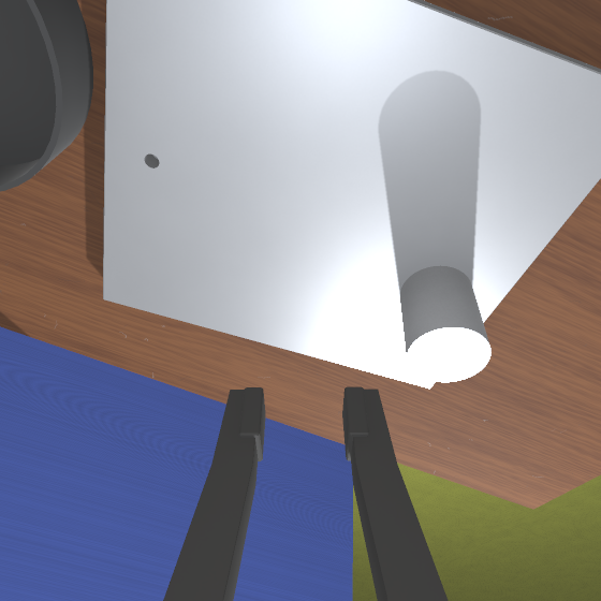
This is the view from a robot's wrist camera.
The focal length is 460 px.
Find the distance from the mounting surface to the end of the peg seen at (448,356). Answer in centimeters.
4.2
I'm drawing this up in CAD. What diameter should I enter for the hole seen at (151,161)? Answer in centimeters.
0.6
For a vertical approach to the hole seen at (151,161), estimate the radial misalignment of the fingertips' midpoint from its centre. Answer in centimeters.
8.2
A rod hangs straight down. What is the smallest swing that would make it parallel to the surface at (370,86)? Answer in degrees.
90
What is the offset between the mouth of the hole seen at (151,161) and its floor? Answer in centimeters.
0.9
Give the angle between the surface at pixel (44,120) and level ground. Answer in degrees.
0
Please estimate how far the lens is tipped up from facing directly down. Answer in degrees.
41
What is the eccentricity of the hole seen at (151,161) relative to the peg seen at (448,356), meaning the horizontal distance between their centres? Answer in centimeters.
14.8
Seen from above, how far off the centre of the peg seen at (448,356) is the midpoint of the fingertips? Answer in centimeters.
6.5
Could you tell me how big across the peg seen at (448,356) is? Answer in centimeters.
3.5
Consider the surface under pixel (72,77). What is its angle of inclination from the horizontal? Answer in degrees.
90
